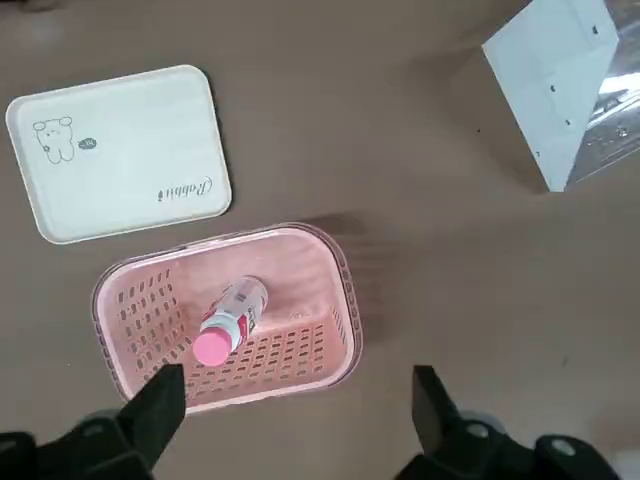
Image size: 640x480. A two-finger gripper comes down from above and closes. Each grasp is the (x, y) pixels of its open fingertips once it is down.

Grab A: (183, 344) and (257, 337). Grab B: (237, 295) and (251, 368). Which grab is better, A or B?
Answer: A

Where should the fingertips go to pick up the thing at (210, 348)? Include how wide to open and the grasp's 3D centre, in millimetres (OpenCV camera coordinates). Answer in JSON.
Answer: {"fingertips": [[214, 298], [230, 371]], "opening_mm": 89, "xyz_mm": [-112, 103, 441]}

